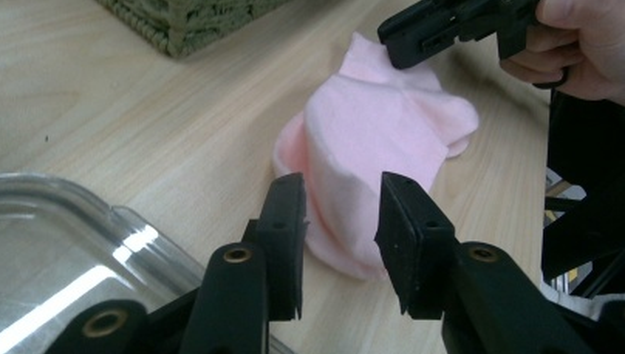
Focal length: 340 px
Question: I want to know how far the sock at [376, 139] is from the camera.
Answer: 6.6 inches

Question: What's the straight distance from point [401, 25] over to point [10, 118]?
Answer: 8.0 inches

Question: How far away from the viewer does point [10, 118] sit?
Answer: 4.6 inches

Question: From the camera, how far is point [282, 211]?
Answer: 3.3 inches

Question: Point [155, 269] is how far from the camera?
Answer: 4.4 inches

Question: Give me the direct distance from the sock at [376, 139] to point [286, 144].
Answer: 1.8 inches

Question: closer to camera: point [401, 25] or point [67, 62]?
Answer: Point [67, 62]

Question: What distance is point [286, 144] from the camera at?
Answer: 5.9 inches

